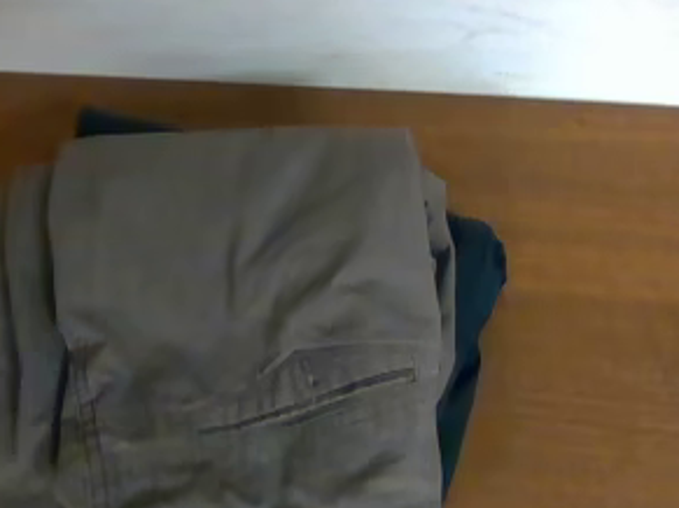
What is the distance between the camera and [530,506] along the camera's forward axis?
0.453 metres

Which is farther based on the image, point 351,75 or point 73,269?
point 351,75

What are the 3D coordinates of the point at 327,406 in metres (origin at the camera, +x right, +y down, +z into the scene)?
(-0.006, 0.079, 0.389)

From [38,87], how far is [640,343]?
0.471m

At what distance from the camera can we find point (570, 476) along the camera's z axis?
1.504ft

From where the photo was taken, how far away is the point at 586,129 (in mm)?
545

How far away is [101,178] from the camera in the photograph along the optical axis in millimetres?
439

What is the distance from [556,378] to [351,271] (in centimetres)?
17.1

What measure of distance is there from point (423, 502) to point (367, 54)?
11.99 inches

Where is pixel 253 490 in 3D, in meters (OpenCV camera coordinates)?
(-0.044, 0.122, 0.386)

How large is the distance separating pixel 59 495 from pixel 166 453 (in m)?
0.056

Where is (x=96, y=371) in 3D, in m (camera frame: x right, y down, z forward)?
(-0.129, 0.063, 0.406)

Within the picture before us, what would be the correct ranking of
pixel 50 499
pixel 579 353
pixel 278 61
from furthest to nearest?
pixel 278 61, pixel 579 353, pixel 50 499

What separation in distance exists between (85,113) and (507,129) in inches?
12.09

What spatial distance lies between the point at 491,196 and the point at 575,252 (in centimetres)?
6.9

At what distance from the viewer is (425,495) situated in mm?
373

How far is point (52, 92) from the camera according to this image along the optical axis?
581 millimetres

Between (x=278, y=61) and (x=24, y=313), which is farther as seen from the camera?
(x=278, y=61)

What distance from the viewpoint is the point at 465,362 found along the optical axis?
462 millimetres

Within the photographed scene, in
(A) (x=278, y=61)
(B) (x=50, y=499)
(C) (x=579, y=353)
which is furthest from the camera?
(A) (x=278, y=61)

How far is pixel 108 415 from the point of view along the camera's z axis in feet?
1.301

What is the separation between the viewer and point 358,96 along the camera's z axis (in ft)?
1.852

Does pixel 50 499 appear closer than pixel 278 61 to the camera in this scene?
Yes
